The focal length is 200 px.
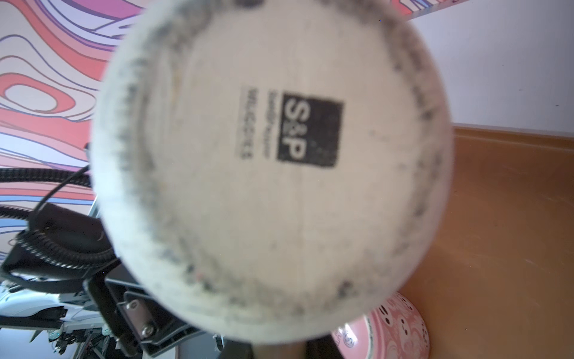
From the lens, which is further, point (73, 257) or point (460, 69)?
point (460, 69)

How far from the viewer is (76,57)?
48.2 centimetres

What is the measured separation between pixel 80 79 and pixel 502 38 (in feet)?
2.745

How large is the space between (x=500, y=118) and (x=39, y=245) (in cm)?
50.1

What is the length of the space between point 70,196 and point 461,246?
0.854 m

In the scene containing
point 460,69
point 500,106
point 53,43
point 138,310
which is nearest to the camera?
point 138,310

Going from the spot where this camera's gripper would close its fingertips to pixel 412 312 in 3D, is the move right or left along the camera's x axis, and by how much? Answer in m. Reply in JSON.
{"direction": "right", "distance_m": 0.159}

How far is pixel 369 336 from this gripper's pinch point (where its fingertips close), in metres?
0.139

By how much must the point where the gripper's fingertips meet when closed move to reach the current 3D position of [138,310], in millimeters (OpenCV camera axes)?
(-91, 32, 40)

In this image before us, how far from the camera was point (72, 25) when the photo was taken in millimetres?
465

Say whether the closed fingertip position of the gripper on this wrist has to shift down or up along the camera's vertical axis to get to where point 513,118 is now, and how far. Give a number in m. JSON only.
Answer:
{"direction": "up", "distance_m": 0.120}

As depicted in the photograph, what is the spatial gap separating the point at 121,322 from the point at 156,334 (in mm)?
37

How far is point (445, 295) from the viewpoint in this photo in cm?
23.1

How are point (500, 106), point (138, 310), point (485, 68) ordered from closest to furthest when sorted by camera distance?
point (138, 310), point (500, 106), point (485, 68)

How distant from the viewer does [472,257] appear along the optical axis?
0.738 ft

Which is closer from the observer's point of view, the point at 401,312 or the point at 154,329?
the point at 154,329

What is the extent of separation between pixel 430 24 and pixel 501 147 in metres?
0.290

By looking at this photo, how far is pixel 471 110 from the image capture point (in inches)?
11.13

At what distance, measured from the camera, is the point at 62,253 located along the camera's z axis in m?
0.170

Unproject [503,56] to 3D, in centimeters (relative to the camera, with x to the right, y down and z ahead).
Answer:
(31.8, -15.9, 27.9)

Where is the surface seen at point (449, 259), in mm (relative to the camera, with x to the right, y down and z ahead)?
(209, 90, 240)

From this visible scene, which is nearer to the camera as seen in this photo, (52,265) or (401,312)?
(52,265)

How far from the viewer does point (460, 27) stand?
0.342 meters

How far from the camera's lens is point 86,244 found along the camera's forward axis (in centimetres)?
18.4

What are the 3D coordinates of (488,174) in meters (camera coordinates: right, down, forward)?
(0.257, -0.005, 0.241)

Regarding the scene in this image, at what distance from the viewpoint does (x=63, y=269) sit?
173mm

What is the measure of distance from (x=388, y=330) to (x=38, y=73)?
791 millimetres
